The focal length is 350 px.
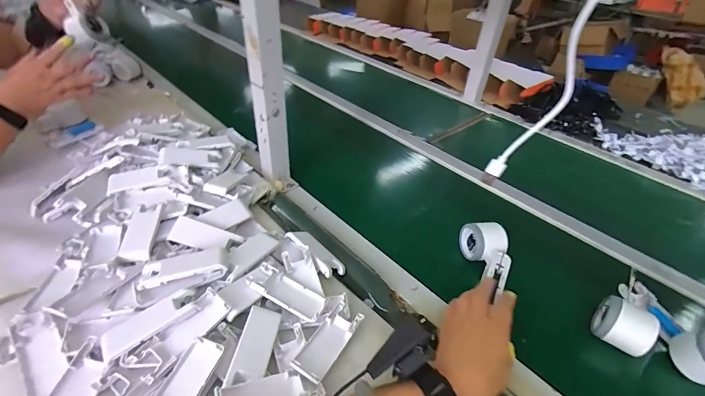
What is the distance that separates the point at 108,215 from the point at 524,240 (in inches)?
26.39

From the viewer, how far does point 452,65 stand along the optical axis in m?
1.153

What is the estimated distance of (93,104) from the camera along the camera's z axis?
2.427 ft

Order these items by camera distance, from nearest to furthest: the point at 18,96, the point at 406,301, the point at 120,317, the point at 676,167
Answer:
the point at 120,317 < the point at 406,301 < the point at 18,96 < the point at 676,167

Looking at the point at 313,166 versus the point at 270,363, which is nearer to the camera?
the point at 270,363

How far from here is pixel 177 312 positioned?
1.301 ft

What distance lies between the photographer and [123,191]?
54.8cm

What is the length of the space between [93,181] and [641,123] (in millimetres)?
1372

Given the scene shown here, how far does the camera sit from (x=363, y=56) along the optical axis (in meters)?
1.380

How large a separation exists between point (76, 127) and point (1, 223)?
0.822ft

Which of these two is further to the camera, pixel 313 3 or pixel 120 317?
pixel 313 3

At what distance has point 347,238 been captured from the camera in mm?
583

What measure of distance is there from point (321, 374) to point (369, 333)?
83 millimetres

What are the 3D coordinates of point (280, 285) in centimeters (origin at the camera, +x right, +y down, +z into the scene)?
(-9.4, 11.4, 44.6)

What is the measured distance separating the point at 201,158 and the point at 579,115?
3.270 ft

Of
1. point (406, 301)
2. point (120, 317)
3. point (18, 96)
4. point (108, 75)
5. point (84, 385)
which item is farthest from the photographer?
point (108, 75)

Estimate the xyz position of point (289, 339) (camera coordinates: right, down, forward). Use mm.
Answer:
(-76, 169, 413)

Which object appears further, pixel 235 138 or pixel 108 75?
pixel 108 75

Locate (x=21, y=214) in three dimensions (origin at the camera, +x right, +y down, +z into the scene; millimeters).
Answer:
(-533, 26, 557)

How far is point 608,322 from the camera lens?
1.427 ft

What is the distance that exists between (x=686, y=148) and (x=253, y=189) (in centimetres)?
96.0

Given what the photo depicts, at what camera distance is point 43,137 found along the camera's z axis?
2.287ft

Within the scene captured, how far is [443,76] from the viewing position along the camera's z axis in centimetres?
116.3
